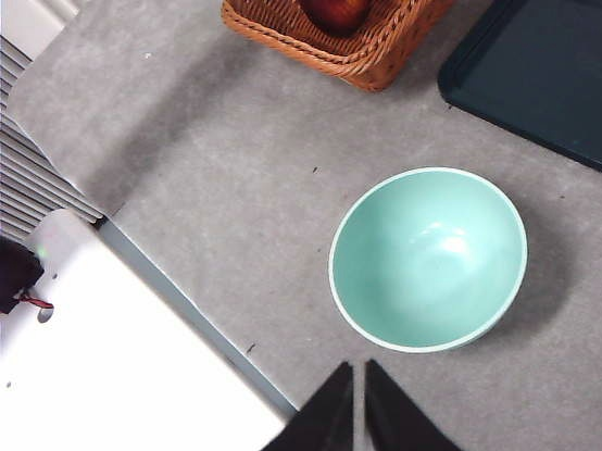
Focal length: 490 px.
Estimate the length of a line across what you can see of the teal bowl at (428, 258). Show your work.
Physical size ≈ 12.5 cm
Opposite edges: (329, 260), (526, 260)
Size in pixels = 526 − 329 = 197 px
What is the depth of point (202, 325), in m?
0.40
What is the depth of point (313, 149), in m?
0.43
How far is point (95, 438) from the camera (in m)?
0.39
